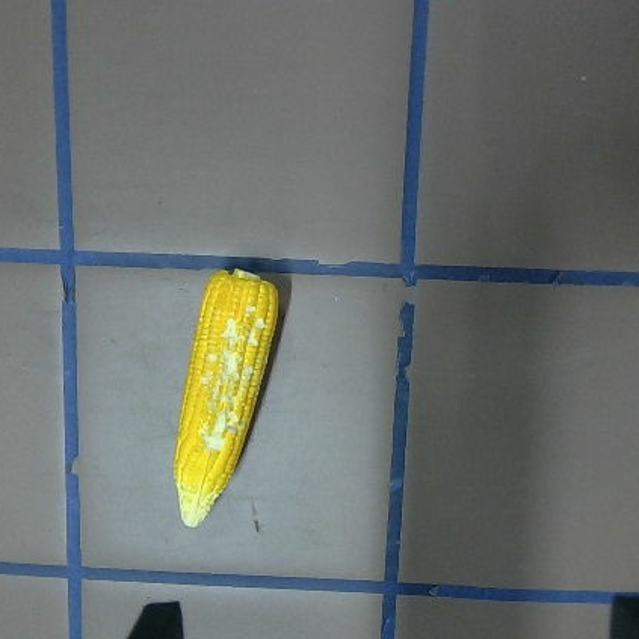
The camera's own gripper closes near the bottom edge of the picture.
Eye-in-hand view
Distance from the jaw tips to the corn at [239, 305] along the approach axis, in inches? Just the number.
11.8
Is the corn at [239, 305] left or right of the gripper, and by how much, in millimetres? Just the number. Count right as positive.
-76
